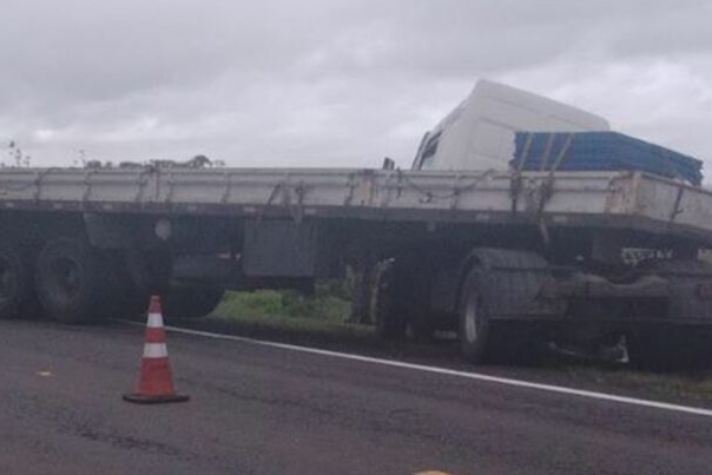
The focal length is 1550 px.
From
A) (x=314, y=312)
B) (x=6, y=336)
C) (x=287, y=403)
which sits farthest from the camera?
(x=314, y=312)

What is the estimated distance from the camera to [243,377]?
13.6 m

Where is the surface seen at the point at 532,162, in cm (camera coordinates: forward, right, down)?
(1558, 177, -76)

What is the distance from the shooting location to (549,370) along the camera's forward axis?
47.7 feet

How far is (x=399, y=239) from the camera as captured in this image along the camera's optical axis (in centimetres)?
1704

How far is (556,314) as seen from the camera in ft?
46.4

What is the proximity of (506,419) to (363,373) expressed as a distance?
3198mm

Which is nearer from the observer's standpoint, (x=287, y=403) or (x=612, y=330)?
(x=287, y=403)

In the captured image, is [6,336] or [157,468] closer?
[157,468]

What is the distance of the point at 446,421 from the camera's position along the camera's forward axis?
1092cm

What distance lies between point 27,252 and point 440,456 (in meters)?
12.5

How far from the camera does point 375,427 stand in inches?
420

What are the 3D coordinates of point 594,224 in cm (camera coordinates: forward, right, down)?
(1412, 217, -12)

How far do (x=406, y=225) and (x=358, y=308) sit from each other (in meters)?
1.83

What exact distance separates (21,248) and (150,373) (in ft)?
30.9

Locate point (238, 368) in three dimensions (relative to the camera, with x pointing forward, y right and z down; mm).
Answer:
(14335, -1082, 1207)

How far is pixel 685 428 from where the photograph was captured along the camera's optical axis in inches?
421

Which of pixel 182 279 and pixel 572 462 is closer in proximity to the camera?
pixel 572 462

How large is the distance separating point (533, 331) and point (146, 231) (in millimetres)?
6846

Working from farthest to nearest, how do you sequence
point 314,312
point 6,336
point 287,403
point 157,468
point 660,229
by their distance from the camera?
point 314,312 → point 6,336 → point 660,229 → point 287,403 → point 157,468

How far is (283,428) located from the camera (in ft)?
34.9

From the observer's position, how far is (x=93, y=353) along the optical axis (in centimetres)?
1580

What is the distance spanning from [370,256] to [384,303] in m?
0.58
